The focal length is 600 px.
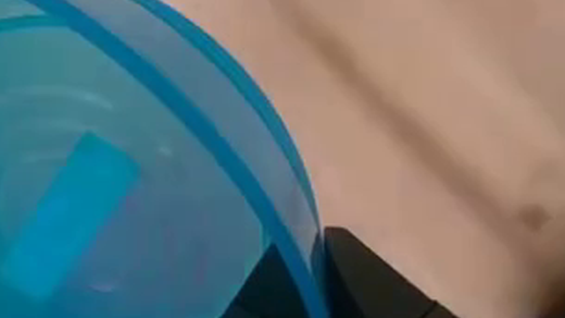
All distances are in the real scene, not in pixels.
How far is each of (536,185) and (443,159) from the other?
47 millimetres

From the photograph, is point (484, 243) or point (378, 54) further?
point (484, 243)

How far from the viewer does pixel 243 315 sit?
0.071 m

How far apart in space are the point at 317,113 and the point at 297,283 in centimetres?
21.8

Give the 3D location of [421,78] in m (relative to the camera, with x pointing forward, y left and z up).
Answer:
(0.285, -0.066, 0.038)

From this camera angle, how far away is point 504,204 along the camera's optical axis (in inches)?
11.78

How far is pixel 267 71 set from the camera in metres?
0.291

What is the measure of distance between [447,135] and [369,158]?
0.127ft

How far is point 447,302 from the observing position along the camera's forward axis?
1.041ft

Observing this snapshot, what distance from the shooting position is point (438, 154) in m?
0.295

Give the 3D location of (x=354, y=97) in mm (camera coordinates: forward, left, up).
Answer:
(291, -35, 30)

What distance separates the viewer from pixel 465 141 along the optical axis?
0.958 ft

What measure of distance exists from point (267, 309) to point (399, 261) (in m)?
0.251

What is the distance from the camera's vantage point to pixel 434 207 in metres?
0.303

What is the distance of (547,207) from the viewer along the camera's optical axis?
0.298 m

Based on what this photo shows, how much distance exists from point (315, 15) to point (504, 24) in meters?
0.086

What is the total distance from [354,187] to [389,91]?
0.052 metres

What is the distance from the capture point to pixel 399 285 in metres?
0.081

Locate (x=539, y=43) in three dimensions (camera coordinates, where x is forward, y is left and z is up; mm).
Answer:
(276, -118, 53)
